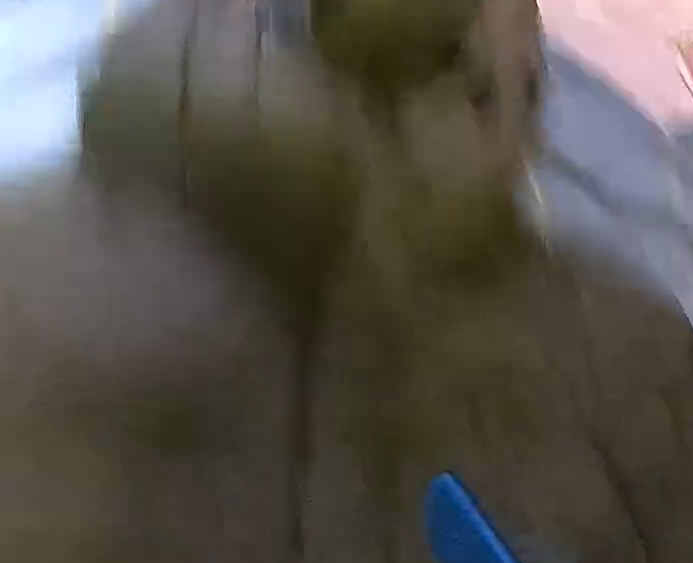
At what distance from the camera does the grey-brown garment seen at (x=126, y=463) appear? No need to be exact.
In camera coordinates, the grey-brown garment seen at (x=126, y=463) has a depth of 239 mm.

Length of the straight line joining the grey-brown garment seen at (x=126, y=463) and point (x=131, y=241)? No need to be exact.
The segment joining the grey-brown garment seen at (x=126, y=463) and point (x=131, y=241) has a length of 101 mm.

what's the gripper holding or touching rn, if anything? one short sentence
A blurry brownish, fabric-like surface fills the view close up, but I can't tell whether the gripper is touching it.

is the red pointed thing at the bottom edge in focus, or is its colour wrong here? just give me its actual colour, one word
Blue

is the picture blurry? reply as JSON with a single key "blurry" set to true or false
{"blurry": true}

